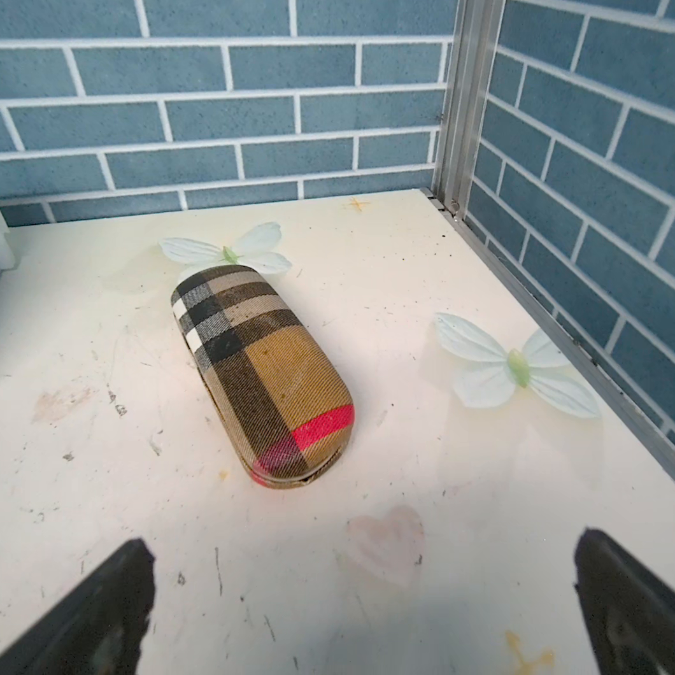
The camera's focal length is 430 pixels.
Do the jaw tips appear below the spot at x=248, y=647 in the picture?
no

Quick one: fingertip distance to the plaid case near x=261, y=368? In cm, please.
14.4

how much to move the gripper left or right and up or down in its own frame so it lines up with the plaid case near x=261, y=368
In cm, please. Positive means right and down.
(-5.0, 4.2)

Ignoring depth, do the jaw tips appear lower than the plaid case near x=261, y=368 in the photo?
yes

